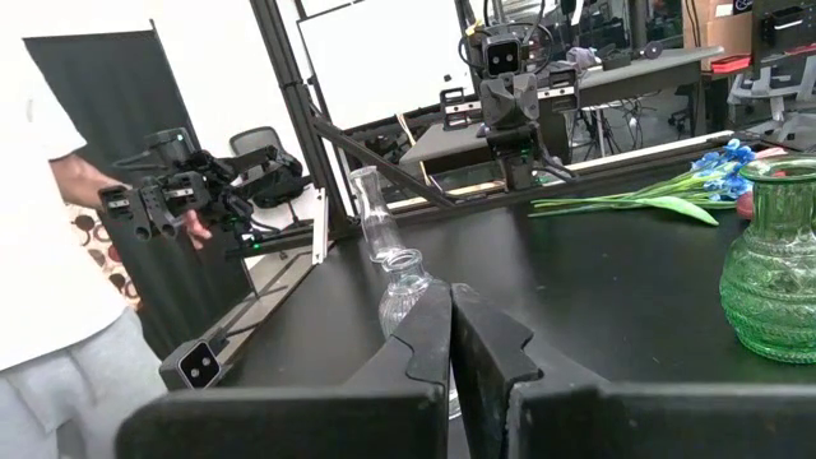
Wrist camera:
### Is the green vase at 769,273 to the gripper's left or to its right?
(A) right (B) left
A

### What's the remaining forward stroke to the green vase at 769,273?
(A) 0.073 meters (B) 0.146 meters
B

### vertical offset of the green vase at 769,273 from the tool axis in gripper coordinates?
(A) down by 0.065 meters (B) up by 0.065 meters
A

